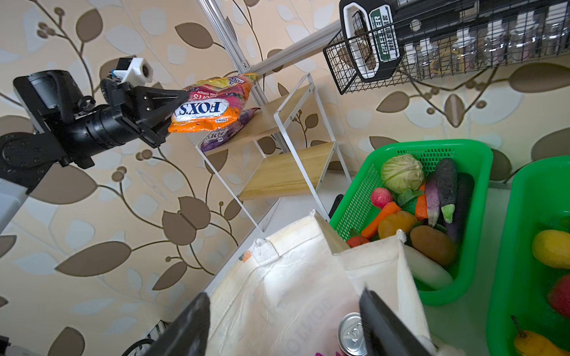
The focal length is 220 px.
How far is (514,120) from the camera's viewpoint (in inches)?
16.48

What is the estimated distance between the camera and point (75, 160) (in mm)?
355

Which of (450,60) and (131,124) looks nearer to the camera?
(450,60)

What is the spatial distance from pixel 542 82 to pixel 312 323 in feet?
1.758

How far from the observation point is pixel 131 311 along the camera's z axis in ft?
2.148

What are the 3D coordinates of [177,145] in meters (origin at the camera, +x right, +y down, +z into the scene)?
(-0.340, -0.096, 0.700)

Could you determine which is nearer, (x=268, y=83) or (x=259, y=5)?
(x=259, y=5)

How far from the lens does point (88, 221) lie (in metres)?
0.576

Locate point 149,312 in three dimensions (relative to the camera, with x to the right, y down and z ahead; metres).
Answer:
(-0.424, 0.394, 0.685)

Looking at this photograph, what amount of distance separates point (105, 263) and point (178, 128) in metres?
0.491

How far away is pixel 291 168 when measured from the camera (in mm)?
661

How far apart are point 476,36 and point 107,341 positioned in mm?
1007

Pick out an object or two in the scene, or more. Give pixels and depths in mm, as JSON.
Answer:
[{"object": "red soda can", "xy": [351, 330], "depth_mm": 323}]

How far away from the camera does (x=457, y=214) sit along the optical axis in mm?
427

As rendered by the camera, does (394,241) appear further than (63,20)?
No

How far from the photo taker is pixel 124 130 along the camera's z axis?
1.152ft

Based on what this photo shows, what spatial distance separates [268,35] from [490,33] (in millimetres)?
549

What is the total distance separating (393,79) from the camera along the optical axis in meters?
0.359
